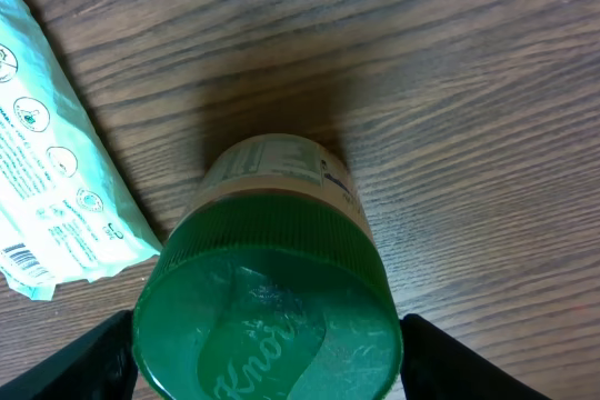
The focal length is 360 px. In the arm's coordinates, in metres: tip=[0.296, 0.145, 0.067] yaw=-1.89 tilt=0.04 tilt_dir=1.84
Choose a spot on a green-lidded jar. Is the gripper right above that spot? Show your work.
Green-lidded jar: at (267, 321)
Spot straight below the gripper: (271, 330)
Error right in the picture ~ 0.000 m
Error up in the picture ~ 0.013 m
Picture right, in the arm's axes = (cos(yaw), sin(yaw)) = (cos(-1.89), sin(-1.89)) = (-0.314, -0.949)
Picture up, in the arm's axes = (-sin(yaw), cos(yaw)) = (0.949, -0.314)
Move = error right * picture right + error up * picture up = 0.000 * (-0.314, -0.949) + 0.013 * (0.949, -0.314) = (0.012, -0.004) m
Goal = tip + move = (0.296, 0.145) + (0.012, -0.004) = (0.308, 0.141) m
Length of the move = sqrt(0.012**2 + (-0.004)**2) = 0.013 m
Lined up (within 0.02 m)? 0.013 < 0.02, so yes
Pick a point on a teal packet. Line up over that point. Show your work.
Teal packet: at (20, 178)
Spot straight below the gripper: (271, 330)
Error right in the picture ~ -0.100 m
Error up in the picture ~ 0.019 m
Picture right, in the arm's axes = (cos(yaw), sin(yaw)) = (cos(-1.89), sin(-1.89)) = (-0.314, -0.949)
Picture up, in the arm's axes = (-sin(yaw), cos(yaw)) = (0.949, -0.314)
Move = error right * picture right + error up * picture up = -0.100 * (-0.314, -0.949) + 0.019 * (0.949, -0.314) = (0.049, 0.089) m
Goal = tip + move = (0.296, 0.145) + (0.049, 0.089) = (0.345, 0.234) m
Length of the move = sqrt(0.049**2 + 0.089**2) = 0.102 m
Lined up to begin with (within 0.02 m)? 0.102 >= 0.02, so no
